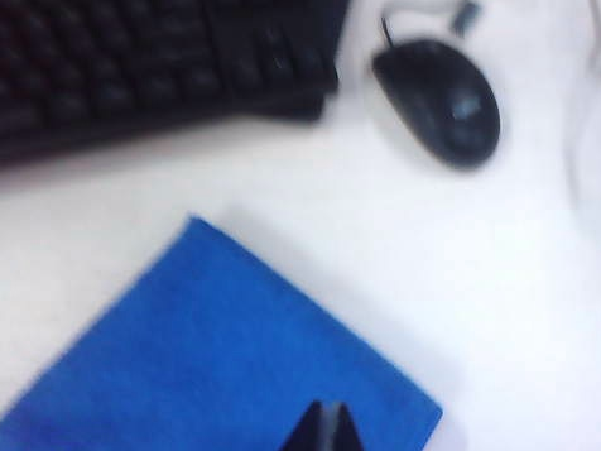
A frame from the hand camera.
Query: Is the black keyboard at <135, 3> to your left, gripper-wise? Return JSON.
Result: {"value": true}
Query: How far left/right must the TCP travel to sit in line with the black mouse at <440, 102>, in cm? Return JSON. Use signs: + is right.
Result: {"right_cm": 4}
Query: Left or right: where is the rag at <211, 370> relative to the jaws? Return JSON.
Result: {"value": "left"}
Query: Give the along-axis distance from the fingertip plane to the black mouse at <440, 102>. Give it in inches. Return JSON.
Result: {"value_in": 11}
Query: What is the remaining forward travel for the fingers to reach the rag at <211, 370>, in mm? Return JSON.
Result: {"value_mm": 140}
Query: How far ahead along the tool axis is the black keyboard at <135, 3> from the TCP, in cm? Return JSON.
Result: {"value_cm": 29}
